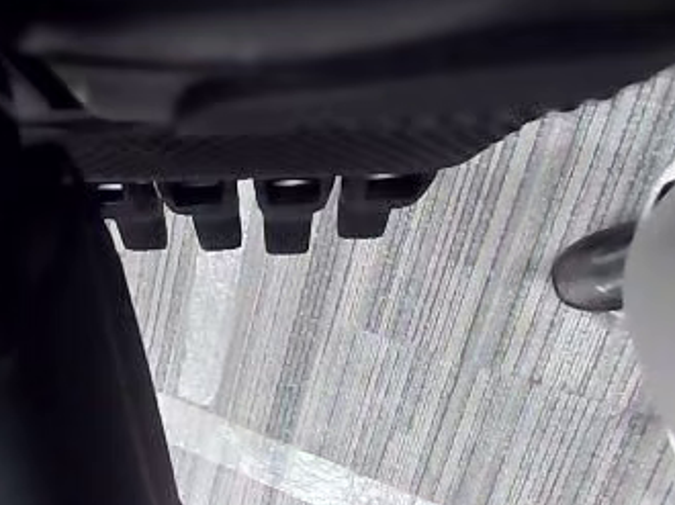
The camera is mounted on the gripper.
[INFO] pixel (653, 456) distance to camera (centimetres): 60.5
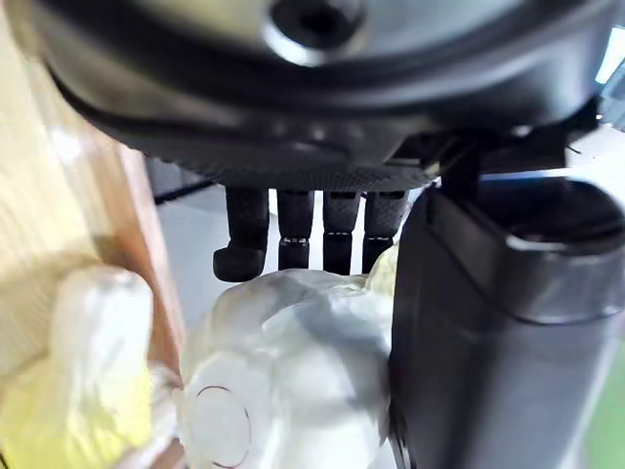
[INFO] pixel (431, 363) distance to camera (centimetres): 6.2
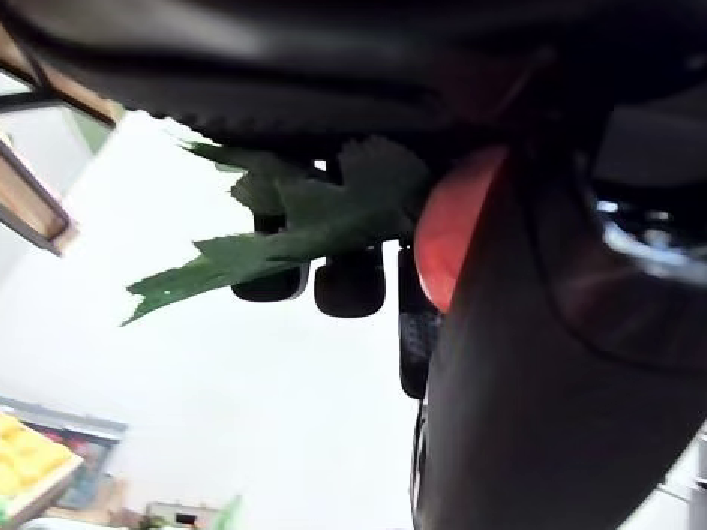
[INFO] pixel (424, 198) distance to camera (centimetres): 9.0
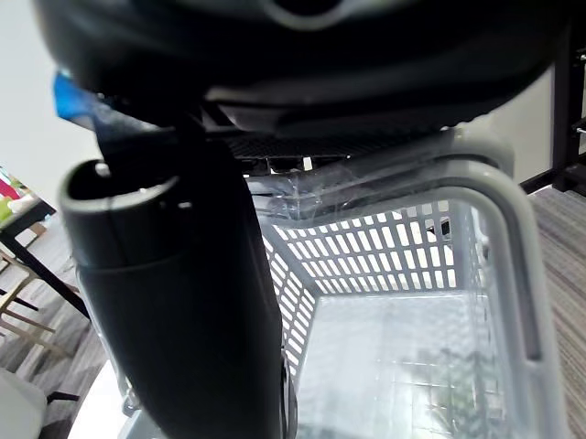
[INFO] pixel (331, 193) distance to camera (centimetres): 12.8
